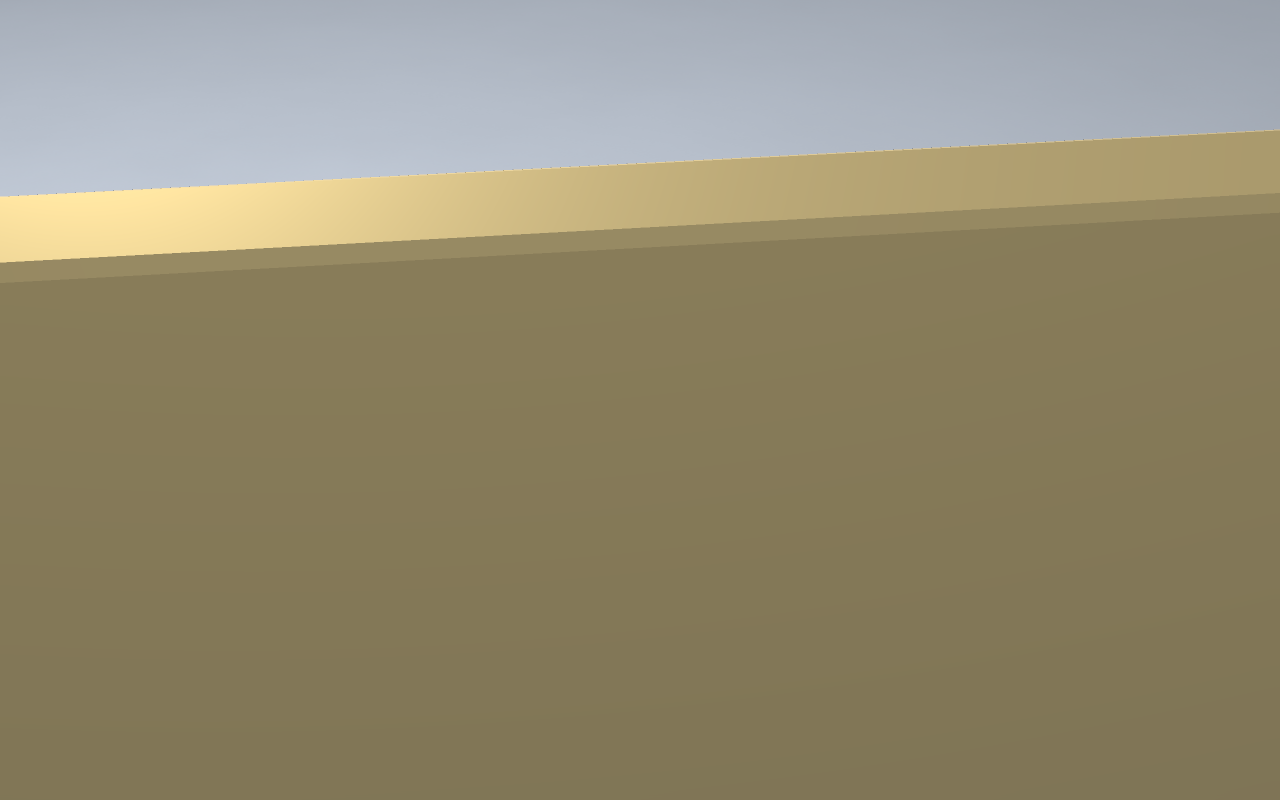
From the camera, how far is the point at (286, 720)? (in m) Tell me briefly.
Around 0.216 metres.
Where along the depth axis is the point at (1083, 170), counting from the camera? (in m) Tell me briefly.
It's 0.170 metres away.
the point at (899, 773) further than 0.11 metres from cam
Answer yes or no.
Yes
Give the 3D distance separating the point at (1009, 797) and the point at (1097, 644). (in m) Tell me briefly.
It comes to 0.030 metres.
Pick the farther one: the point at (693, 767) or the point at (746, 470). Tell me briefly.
Probably the point at (693, 767).
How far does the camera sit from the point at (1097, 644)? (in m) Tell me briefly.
Maybe 0.217 metres.
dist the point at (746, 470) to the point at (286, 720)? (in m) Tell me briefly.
I get 0.054 metres.
